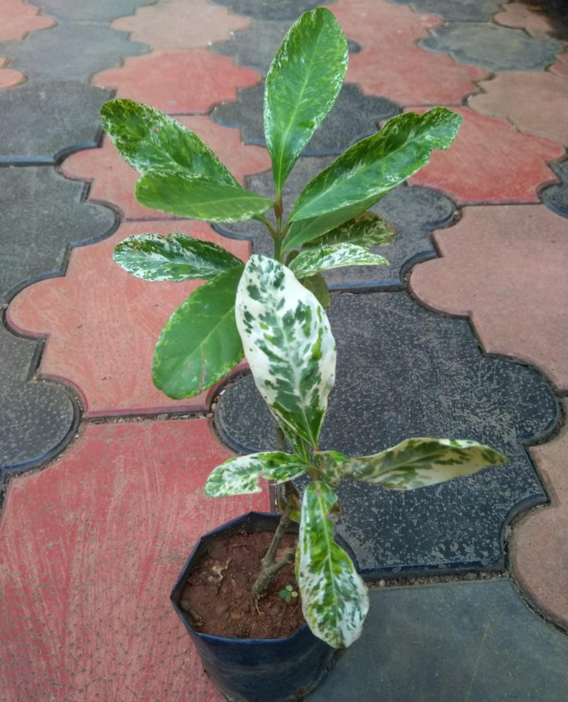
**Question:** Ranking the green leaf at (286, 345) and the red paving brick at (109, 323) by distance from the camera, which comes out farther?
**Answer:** the red paving brick

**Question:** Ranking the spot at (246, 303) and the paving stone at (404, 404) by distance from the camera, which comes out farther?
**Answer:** the paving stone at (404, 404)

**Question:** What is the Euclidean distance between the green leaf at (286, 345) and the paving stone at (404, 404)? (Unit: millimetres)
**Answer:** 320 mm

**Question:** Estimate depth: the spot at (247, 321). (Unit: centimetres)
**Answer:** 44.3 cm

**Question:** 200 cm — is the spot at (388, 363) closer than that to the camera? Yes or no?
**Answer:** yes

